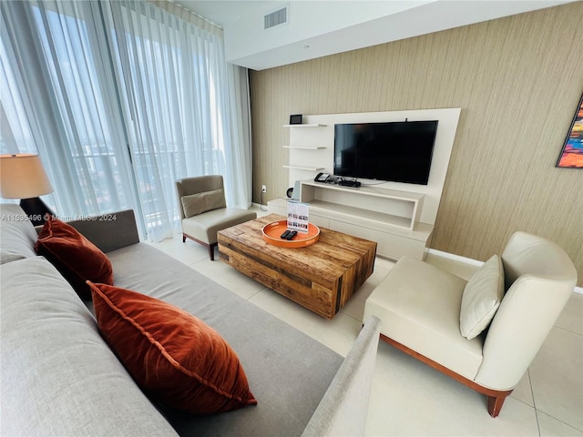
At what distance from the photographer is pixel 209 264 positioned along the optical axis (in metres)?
2.46

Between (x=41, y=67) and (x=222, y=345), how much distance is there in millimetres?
2862

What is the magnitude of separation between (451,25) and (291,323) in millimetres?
2981

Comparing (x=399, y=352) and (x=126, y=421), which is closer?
(x=126, y=421)

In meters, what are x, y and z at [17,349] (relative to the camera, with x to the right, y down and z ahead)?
(-0.56, 0.27, 0.48)

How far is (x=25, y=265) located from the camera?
0.82 m

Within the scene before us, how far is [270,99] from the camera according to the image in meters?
3.74

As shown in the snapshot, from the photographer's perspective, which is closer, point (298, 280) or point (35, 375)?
point (35, 375)

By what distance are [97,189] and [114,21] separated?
5.53 ft

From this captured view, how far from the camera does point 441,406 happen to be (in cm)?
121

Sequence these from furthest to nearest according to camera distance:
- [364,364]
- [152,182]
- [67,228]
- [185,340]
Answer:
[152,182]
[67,228]
[364,364]
[185,340]

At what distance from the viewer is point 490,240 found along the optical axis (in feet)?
7.99

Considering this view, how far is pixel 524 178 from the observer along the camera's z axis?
85.7 inches

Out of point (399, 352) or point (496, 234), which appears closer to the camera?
point (399, 352)

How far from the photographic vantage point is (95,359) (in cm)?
51

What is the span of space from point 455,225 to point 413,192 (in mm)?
566

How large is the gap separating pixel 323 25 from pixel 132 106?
7.16 feet

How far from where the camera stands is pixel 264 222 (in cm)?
243

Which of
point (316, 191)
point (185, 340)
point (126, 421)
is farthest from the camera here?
point (316, 191)

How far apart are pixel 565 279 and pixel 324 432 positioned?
1.05 metres

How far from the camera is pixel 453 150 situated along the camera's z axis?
2449 mm

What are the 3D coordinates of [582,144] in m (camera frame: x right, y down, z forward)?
(2.35, -0.60, 1.90)

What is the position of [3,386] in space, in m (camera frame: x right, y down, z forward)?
(-0.52, 0.31, 0.43)
